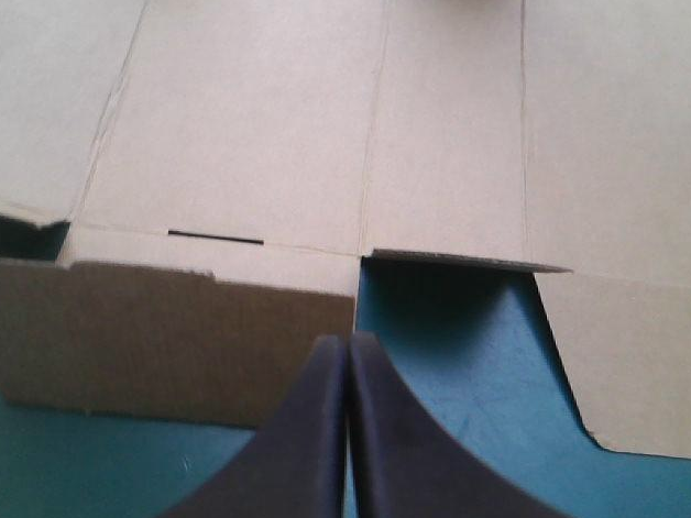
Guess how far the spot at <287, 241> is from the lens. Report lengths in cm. approximately 33.5 centimeters
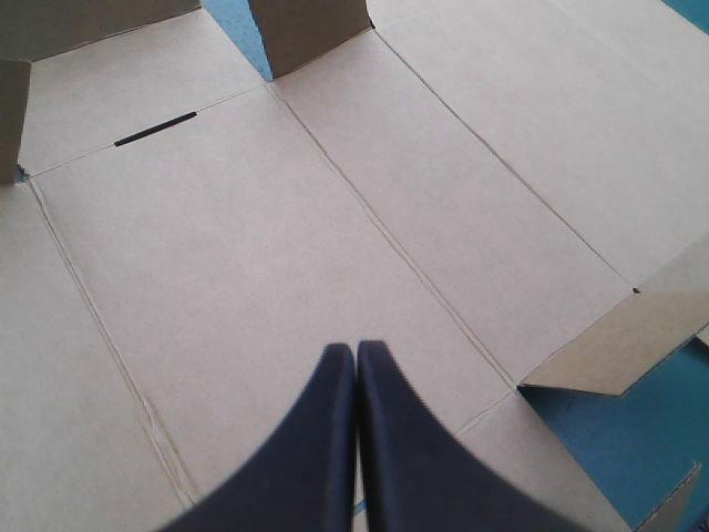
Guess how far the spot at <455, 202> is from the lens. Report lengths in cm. approximately 38.6 centimeters
